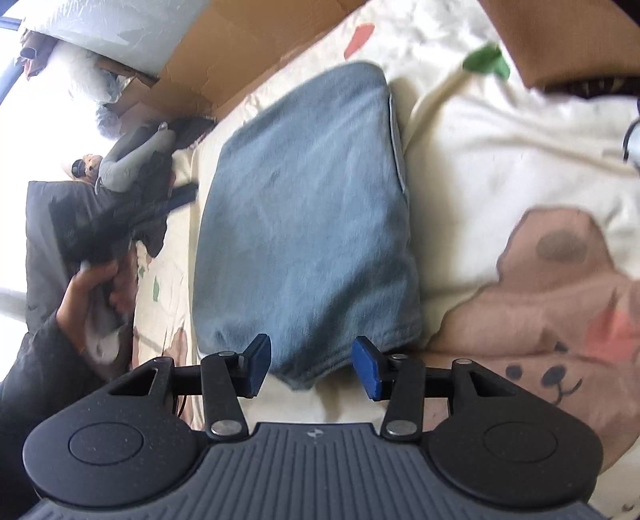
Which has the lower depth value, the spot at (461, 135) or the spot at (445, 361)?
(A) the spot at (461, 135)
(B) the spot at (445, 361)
(B) the spot at (445, 361)
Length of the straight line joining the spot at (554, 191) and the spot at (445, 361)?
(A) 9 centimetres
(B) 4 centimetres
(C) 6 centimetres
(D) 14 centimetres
(D) 14 centimetres
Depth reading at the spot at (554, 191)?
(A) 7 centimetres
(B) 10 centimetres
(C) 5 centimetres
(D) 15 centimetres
(D) 15 centimetres
